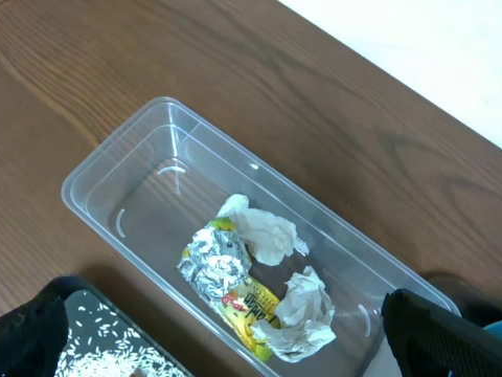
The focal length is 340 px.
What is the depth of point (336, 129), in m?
0.437
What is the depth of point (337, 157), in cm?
42.1
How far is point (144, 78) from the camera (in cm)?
43.7
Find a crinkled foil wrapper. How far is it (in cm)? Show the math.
Location: (214, 265)
Edges: (189, 282), (240, 239)
Size in pixels = √((240 − 189)² + (282 − 239)²) = 67 px
Physical size ≈ 6.6 cm
Depth = focal length × physical size ÷ size in pixels = 340 × 6.6 ÷ 67 = 33.5 cm
